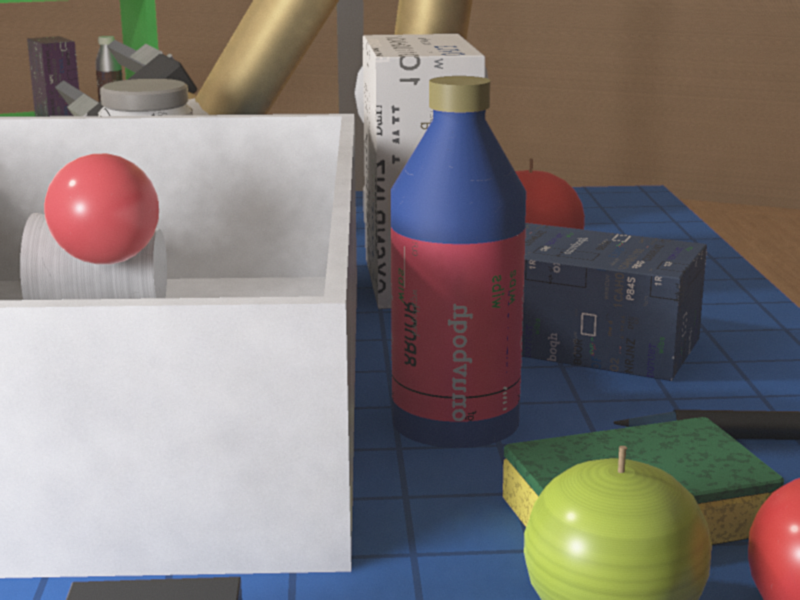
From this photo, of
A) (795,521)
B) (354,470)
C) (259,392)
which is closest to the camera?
(795,521)

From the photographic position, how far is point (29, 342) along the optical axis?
1.558 ft

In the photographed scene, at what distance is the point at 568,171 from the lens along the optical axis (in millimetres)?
3992

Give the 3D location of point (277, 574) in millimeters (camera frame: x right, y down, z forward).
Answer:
(-52, 115, 511)

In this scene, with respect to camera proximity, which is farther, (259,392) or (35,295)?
(35,295)

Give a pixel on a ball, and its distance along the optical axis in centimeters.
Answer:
(102, 208), 69.5 centimeters

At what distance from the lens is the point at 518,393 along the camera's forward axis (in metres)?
0.64

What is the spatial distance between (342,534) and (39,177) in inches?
17.80

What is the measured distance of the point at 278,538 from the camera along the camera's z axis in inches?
19.94

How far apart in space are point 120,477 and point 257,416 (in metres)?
0.06

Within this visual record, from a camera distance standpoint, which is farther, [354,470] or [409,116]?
[409,116]

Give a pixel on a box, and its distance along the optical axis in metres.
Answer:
[611,300], 0.704 metres

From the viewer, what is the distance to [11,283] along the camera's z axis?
869 mm

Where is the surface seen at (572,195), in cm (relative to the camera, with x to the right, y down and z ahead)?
(12.4, -7.5, 87.1)

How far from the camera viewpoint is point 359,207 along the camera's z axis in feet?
3.53

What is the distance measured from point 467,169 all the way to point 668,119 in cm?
337.3

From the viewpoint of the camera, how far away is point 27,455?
491 mm

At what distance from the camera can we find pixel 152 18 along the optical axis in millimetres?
2258

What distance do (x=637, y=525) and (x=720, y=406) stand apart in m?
0.25
